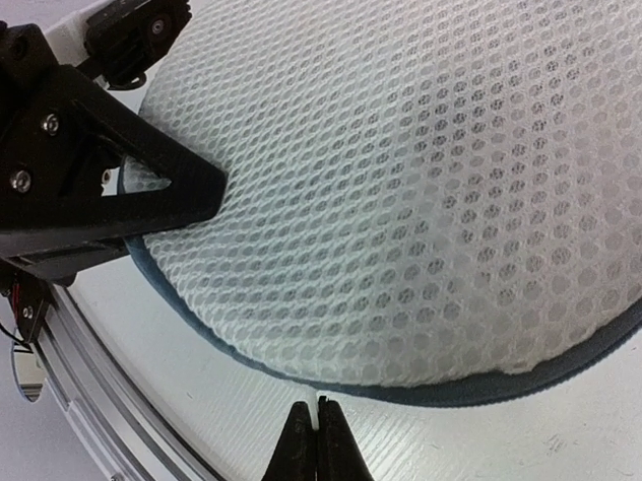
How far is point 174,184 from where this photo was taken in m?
0.092

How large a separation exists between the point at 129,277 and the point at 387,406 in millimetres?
222

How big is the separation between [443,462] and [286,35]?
0.708ft

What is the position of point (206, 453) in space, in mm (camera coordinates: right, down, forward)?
(-79, 148, 203)

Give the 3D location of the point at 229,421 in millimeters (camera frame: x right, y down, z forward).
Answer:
(-60, 120, 204)

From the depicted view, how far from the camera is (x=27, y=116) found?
0.238 ft

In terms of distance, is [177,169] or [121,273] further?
[121,273]

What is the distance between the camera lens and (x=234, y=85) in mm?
108

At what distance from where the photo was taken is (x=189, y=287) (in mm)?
85

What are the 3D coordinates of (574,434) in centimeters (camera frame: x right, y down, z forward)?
(14.1, 10.7, 13.7)

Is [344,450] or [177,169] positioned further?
[177,169]

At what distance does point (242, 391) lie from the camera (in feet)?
0.677

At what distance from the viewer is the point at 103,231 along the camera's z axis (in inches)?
3.37

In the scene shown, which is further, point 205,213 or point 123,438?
point 123,438

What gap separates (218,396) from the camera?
210 mm

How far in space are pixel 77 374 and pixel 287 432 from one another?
0.281m

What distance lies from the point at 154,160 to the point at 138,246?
2.6cm

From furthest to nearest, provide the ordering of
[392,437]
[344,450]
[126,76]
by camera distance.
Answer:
[392,437] → [126,76] → [344,450]

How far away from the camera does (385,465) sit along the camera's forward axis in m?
0.168

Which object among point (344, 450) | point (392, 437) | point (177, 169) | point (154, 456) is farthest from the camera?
point (154, 456)

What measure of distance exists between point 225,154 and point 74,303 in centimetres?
28.8

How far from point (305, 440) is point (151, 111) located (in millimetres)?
122

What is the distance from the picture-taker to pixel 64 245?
8.4cm
